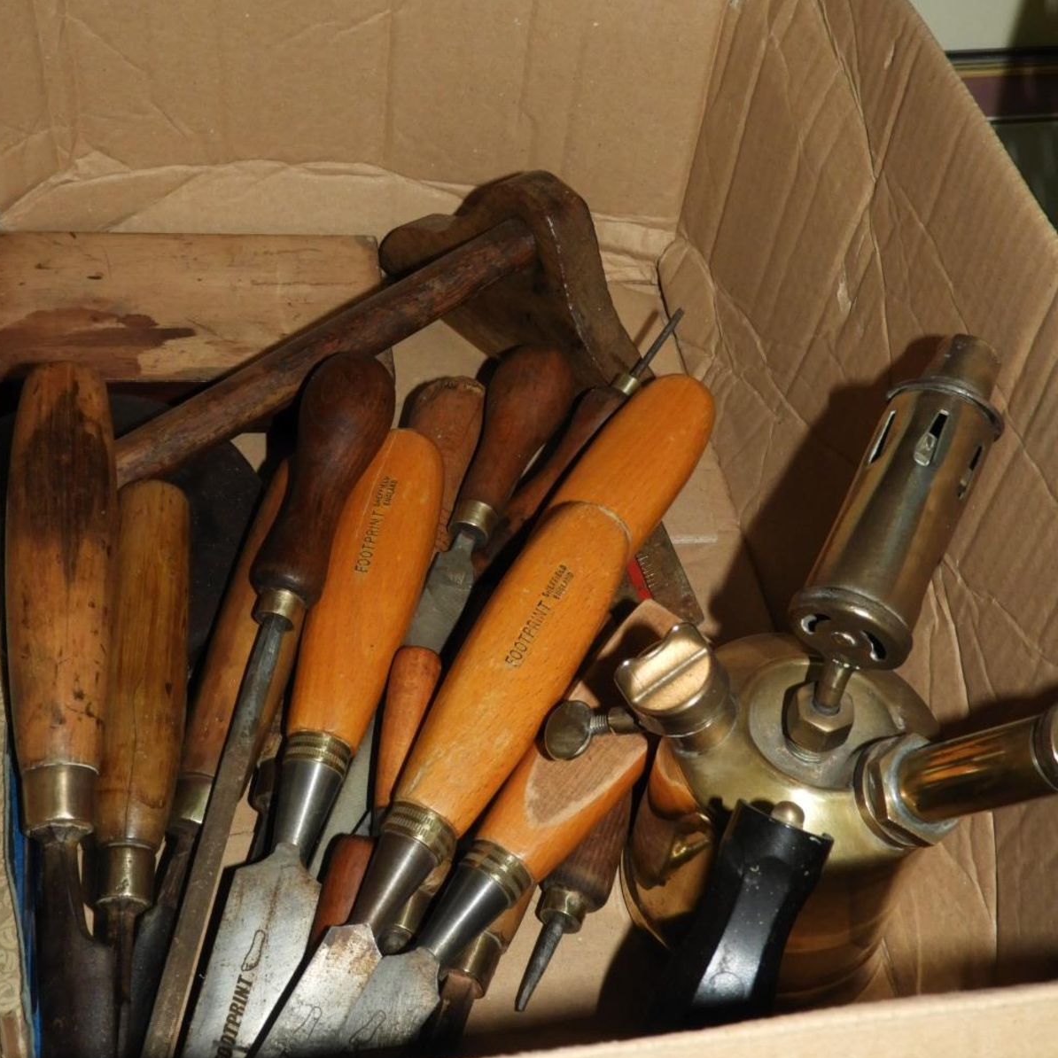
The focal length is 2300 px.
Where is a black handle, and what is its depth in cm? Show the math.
Position in the image: (740, 925)
Endpoints: (688, 1029), (789, 825)
Span in pixels = sqrt((789 - 688)^2 + (1029 - 825)^2) = 228 px
Physical span: about 6.8 cm
Distance from the camera = focal length * physical span / span in pixels = 2300 * 6.8 / 228 = 68.6 cm
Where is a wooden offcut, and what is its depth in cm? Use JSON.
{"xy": [144, 304], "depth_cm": 93.8}
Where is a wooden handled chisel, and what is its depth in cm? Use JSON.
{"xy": [59, 696], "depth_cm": 73.9}
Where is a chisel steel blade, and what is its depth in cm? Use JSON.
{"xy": [250, 959], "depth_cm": 72.0}
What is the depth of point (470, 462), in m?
0.875
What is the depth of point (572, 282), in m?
0.903
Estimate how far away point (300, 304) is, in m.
0.943
